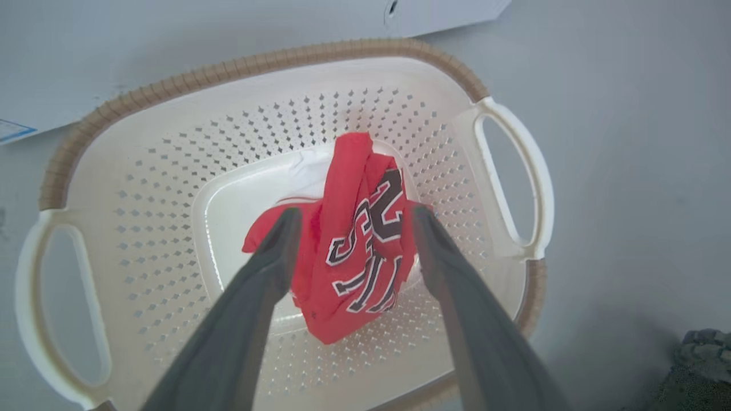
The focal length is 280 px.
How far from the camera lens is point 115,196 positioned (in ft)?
0.679

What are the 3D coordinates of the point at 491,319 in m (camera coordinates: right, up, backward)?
(0.028, -0.027, -0.062)

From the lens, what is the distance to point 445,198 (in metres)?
0.281

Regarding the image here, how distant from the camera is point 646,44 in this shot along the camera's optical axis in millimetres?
420

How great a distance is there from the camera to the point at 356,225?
0.244 m

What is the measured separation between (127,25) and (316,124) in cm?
15.7

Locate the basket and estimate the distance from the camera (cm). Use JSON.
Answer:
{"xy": [171, 172], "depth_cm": 25.4}

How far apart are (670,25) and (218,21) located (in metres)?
0.676

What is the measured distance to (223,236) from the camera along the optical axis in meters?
0.316

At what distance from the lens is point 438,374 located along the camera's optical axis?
0.612 ft

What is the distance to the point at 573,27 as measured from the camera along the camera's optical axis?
40.7 cm

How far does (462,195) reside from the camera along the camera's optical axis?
255 millimetres

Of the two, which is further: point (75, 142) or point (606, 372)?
point (606, 372)

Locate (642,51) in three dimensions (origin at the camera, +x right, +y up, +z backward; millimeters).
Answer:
(437, 229, -417)

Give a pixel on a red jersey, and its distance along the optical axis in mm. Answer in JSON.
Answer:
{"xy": [353, 240], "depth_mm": 239}

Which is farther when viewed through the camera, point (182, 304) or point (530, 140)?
point (182, 304)

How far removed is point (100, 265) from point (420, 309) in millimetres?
257

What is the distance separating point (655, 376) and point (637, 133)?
34.7 centimetres

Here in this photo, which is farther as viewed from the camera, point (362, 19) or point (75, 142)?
point (362, 19)
